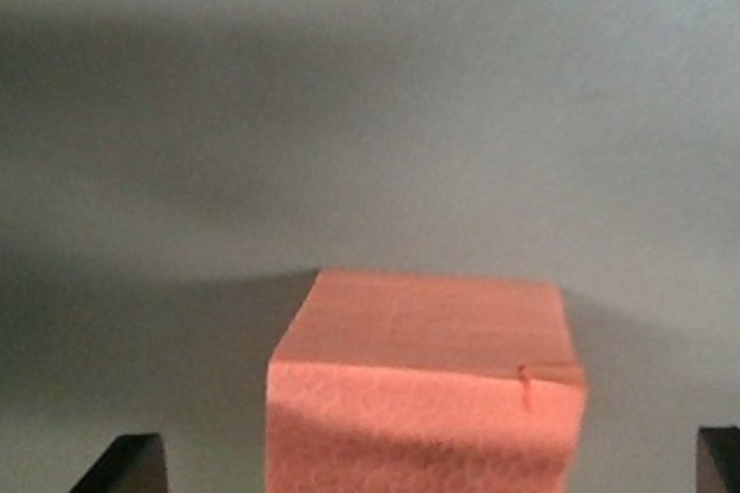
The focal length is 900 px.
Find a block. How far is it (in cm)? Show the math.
Position in the image: (424, 394)
Edges: (265, 457), (565, 475)
Span in the image = √((565 - 265)² + (475 - 457)²) = 301 px
Real span ≈ 5.5 cm
Distance from the camera = focal length × real span / span in the image = 900 × 5.5 / 301 = 16.4 cm
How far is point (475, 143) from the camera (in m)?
0.223
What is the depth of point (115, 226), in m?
0.222
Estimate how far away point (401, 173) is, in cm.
22.3
